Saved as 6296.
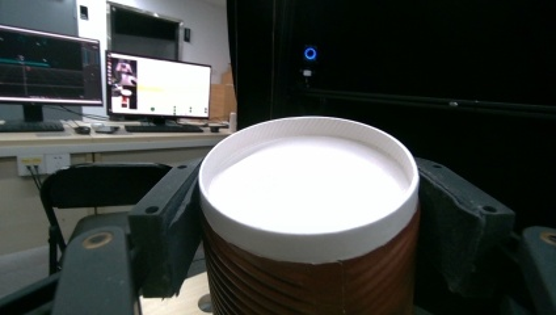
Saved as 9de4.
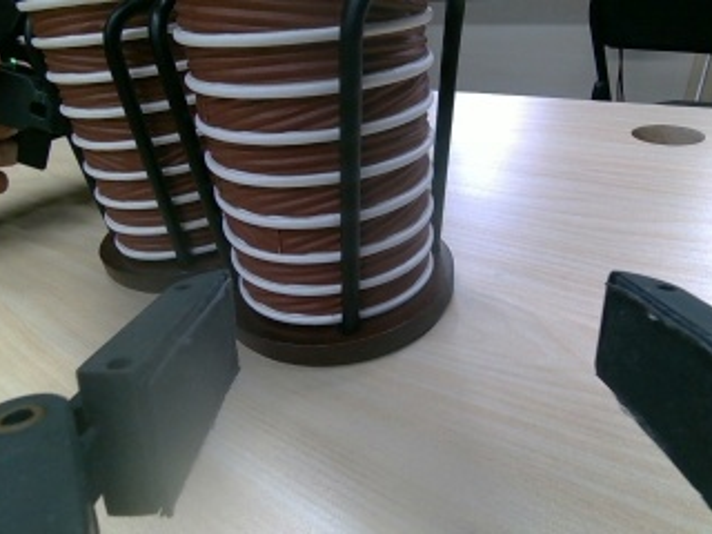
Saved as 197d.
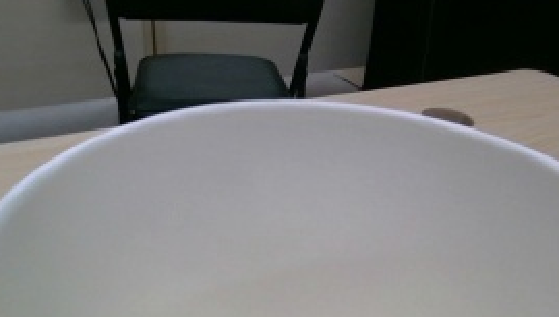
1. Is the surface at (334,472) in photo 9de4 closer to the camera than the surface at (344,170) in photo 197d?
no
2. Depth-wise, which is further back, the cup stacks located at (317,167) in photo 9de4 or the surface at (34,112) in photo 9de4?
the surface at (34,112) in photo 9de4
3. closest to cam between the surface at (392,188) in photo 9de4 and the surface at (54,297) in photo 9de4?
the surface at (392,188) in photo 9de4
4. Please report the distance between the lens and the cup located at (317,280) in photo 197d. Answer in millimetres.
110 mm
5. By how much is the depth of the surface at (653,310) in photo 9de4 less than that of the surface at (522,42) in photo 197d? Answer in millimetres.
1059 mm
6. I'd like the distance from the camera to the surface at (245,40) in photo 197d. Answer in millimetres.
1624 mm
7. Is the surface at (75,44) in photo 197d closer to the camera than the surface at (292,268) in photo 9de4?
no
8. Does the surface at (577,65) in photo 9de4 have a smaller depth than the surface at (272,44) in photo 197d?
yes
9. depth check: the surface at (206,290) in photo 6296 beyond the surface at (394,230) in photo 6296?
yes
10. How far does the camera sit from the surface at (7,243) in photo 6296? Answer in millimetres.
1220 mm
